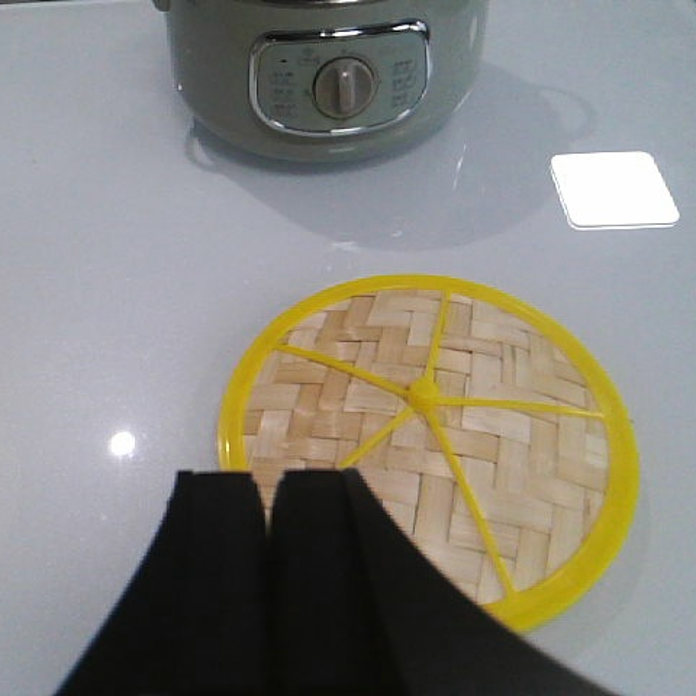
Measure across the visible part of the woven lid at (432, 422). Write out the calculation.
Real size ≈ 21.6 cm
Edges: (258, 337), (629, 519)
Size in the image = √((629 − 258)² + (519 − 337)²) = 413 px
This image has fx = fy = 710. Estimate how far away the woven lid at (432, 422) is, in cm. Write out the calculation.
Depth = focal length × real size / size in the image = 710 × 21.6 / 413 = 37.1 cm
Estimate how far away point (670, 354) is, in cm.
43.2
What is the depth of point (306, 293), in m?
0.479
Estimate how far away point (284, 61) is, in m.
0.465
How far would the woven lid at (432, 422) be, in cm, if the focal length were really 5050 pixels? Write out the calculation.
Depth = focal length × real size / size in the image = 5050 × 21.6 / 413 = 264.1 cm
